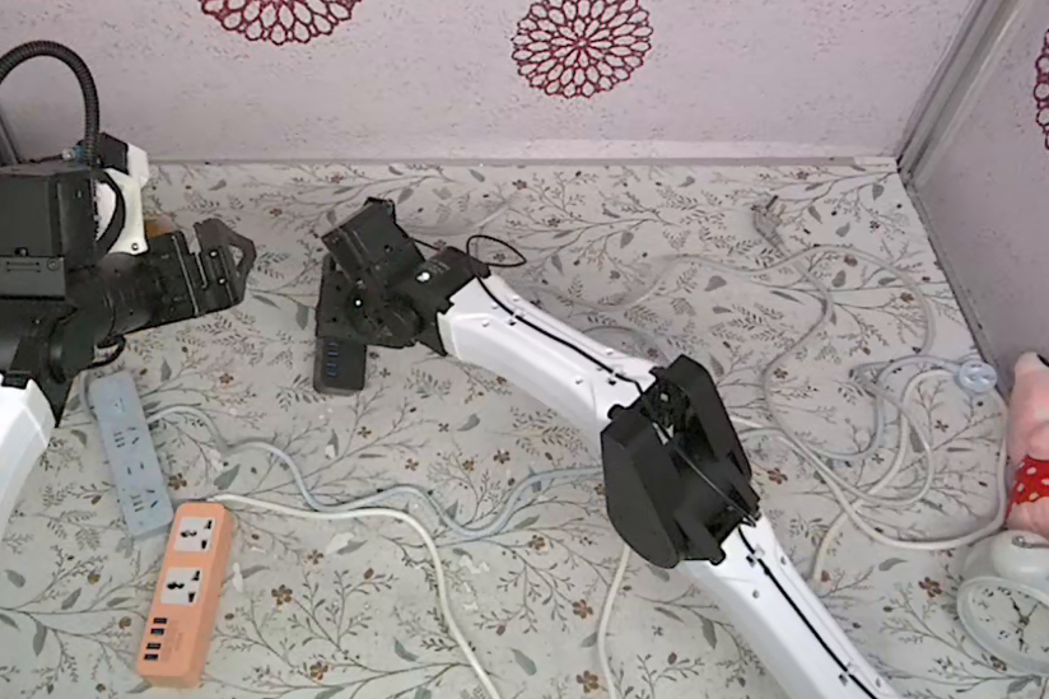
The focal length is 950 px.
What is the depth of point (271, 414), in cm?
101.4
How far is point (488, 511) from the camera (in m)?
0.94
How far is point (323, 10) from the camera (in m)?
1.11
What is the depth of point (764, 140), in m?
1.27
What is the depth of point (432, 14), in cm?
111.7
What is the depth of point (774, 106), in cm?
122.4
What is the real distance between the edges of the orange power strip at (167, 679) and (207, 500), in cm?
15.8
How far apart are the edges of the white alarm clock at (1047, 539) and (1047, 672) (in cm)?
13.1
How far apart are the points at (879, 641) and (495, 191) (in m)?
0.64
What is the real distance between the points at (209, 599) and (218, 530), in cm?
6.3
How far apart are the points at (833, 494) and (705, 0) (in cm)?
56.9
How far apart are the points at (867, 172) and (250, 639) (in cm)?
95.4
